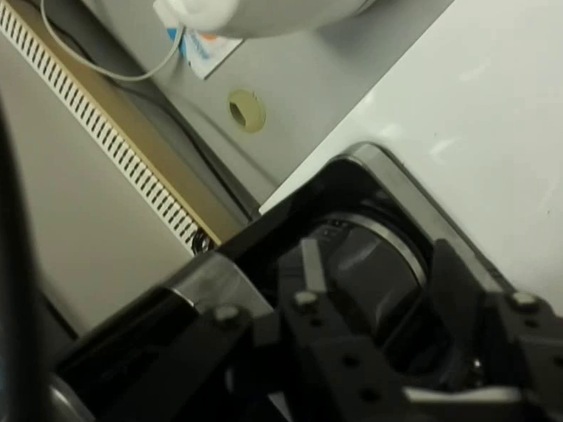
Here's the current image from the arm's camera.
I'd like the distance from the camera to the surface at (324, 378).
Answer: The camera is 96 millimeters from the surface at (324, 378).
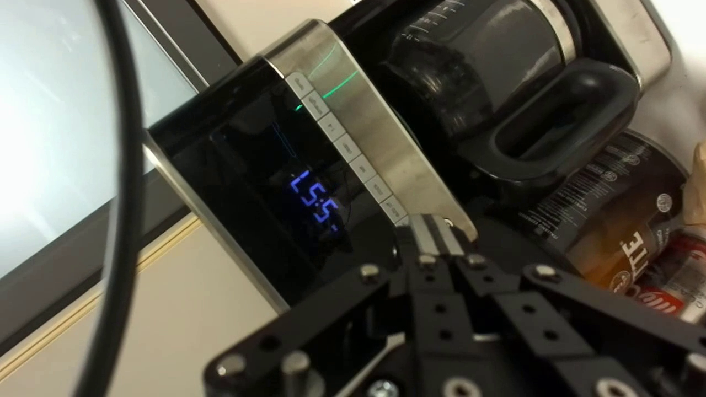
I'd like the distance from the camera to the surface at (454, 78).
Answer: The camera is 306 millimeters from the surface at (454, 78).
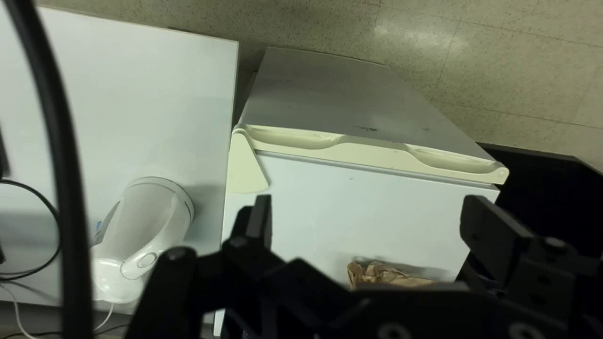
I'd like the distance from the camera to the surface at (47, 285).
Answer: The camera is 979 millimeters from the surface at (47, 285).
